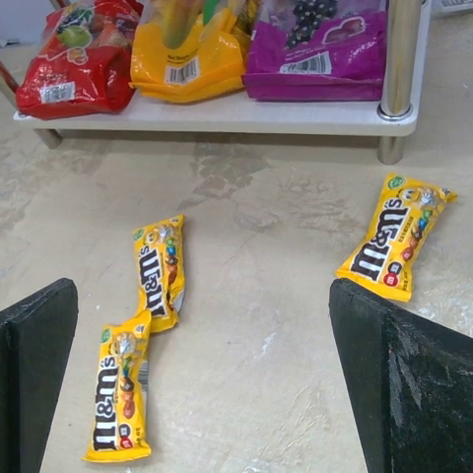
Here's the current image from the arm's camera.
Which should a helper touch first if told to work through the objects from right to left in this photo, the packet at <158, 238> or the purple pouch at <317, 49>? the purple pouch
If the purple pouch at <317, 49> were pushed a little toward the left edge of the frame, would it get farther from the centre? no
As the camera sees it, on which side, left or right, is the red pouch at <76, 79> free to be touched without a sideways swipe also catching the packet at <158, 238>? left
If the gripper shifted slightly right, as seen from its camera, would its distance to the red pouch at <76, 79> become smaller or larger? larger
